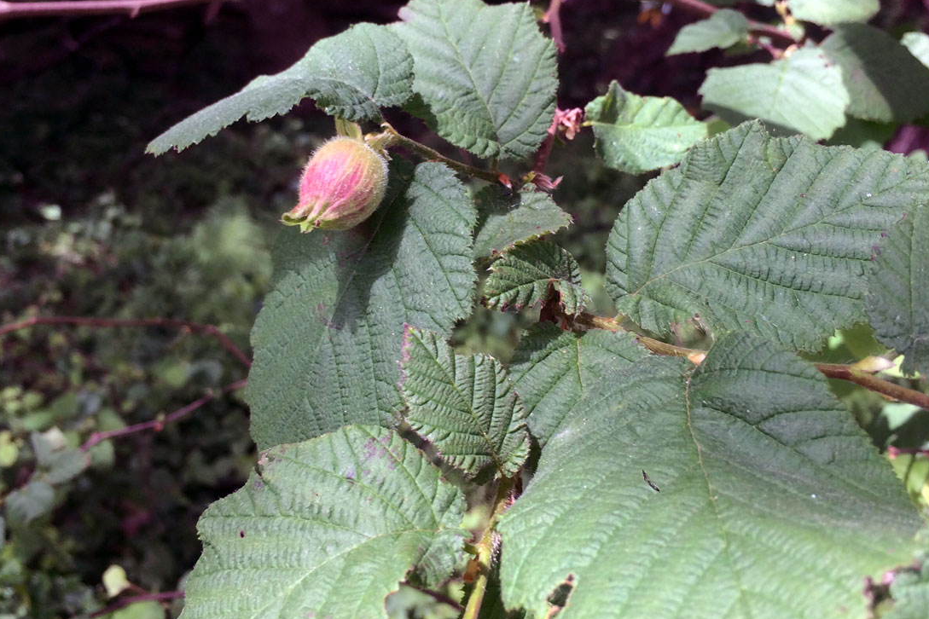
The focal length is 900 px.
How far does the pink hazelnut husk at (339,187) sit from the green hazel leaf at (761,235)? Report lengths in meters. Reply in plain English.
The straight-line distance between the green hazel leaf at (761,235) and the pink hazelnut husk at (339,187) is 0.081 m.
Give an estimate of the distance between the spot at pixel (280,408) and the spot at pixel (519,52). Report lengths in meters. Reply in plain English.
The 3D distance between the spot at pixel (280,408) and the spot at pixel (519,52) comes to 0.095 m.
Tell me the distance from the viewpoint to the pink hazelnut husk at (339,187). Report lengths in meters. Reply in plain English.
The depth of the pink hazelnut husk at (339,187) is 0.173 m.
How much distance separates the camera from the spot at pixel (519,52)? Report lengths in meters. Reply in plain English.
The estimated depth of the spot at pixel (519,52) from the camera is 0.207 m.
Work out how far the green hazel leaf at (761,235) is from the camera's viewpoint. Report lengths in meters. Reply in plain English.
Seen from the camera, the green hazel leaf at (761,235) lies at a depth of 0.171 m.
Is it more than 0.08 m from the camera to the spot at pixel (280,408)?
yes
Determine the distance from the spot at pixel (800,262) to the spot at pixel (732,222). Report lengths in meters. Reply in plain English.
A string stretched from the spot at pixel (800,262) to the spot at pixel (732,222) would measure 0.015 m.
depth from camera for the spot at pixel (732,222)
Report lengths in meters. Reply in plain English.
As far as I can tell, the spot at pixel (732,222) is 0.174 m from the camera.
